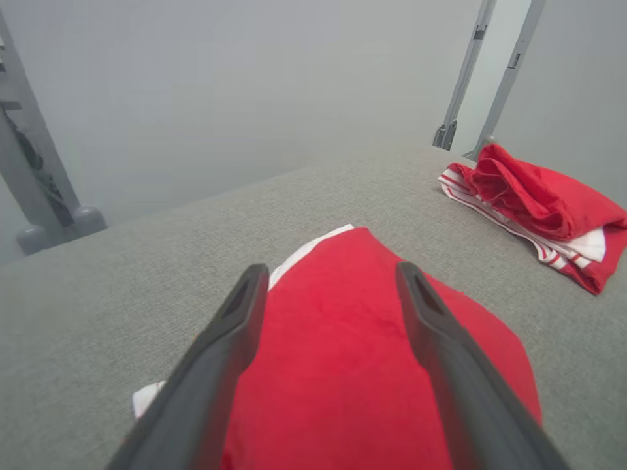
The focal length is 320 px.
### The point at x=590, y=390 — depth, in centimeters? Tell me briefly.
Close to 18.5 cm.

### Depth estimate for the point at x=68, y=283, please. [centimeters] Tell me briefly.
Roughly 24.2 cm from the viewpoint.

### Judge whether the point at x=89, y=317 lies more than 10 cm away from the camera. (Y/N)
Y

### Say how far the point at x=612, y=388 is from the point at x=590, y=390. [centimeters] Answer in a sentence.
It comes to 2.0 cm.

